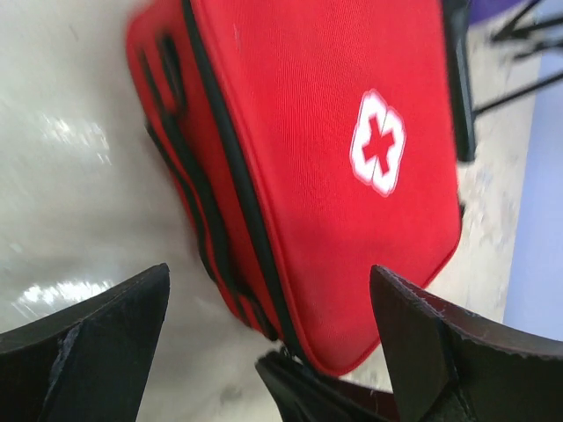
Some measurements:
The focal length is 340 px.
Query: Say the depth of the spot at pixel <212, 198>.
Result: Around 194 mm
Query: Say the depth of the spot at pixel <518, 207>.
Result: Around 740 mm
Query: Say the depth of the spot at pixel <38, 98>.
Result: Around 181 mm
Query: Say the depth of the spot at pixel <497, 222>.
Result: Around 660 mm
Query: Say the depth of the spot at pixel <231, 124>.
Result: Around 155 mm
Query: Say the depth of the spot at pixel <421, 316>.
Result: Around 92 mm
